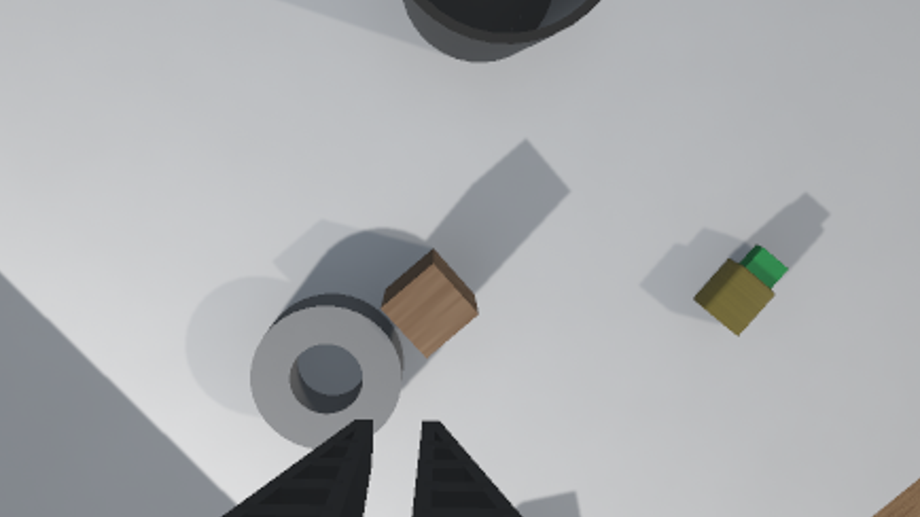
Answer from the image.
The gap between the jaw tips and the plug is about 0.202m.
The gap between the jaw tips and the spot at pixel x=183, y=465 is about 0.212m.
The gap between the jaw tips and the roll of tape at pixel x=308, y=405 is about 0.158m.
The gap between the jaw tips and the cube is about 0.128m.
